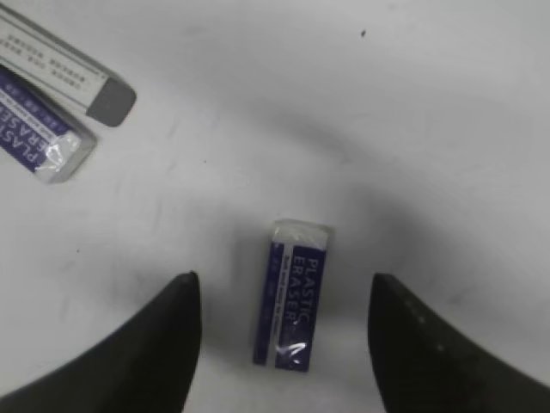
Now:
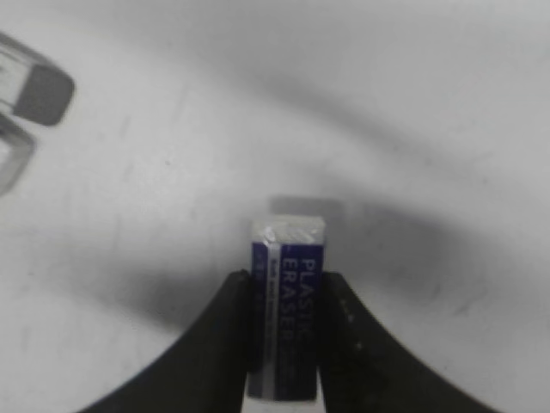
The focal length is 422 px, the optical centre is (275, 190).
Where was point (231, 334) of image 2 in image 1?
on the gripper
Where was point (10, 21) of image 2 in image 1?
[90, 42]
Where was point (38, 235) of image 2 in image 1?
[89, 217]
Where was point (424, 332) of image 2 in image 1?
hidden
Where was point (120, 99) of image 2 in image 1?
[171, 110]
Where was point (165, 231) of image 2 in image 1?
[195, 223]
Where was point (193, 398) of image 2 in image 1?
on the gripper
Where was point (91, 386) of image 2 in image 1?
hidden
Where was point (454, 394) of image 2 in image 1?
on the gripper
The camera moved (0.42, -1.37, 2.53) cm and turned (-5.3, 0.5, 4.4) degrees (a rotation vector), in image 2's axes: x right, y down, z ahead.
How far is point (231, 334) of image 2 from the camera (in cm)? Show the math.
Match in image 1: it moves with the camera, so can't triangulate
Depth by eye ≈ 8.6 cm
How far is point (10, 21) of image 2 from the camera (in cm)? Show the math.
Match in image 1: (90, 42)
Lens distortion: small
Without the rotation = (90, 42) rotated by (5.3, -0.5, -4.4) degrees = (66, 12)
Parallax in x = 66 - 10 = 56 px
Pixels from centre = 66 - 275 = -209 px
Depth = (focal length * move right - pixels from centre * move ahead) / parallax = (422 * 0.42 - (-209) * 2.53) / 56 = (177.24 - (-528.77)) / 56 = 706.01 / 56 = 12.6 cm
